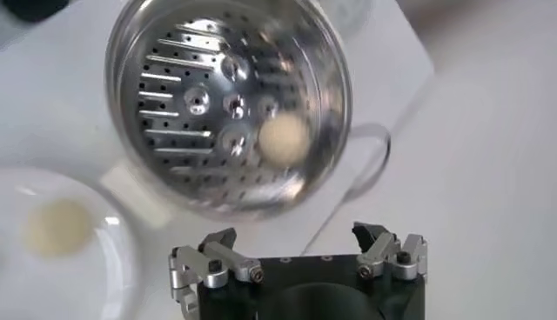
Range to the steamer at <157, 53>? Reply in plain English.
Answer: The range from the camera to the steamer at <157, 53> is 0.359 m.
Is pixel <308, 91> more remote from the camera than pixel <277, 211>? Yes or no?
Answer: yes
Report the depth value at pixel <239, 31>. Reply in plain English.
Answer: Pixel <239, 31> appears at a camera distance of 0.402 m.
camera to pixel <93, 190> distance pls
Reply in plain English.
Answer: The camera sees pixel <93, 190> at a depth of 0.436 m.
